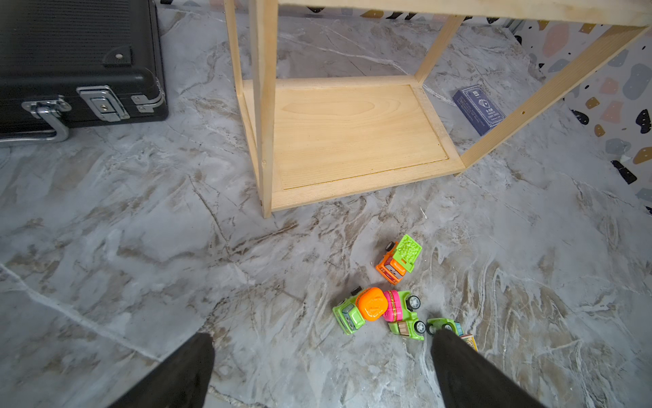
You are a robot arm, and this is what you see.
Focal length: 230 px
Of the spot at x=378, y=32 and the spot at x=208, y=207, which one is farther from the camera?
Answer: the spot at x=378, y=32
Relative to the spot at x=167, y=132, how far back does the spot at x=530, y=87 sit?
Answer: roughly 226 mm
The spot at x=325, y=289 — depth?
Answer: roughly 254 mm
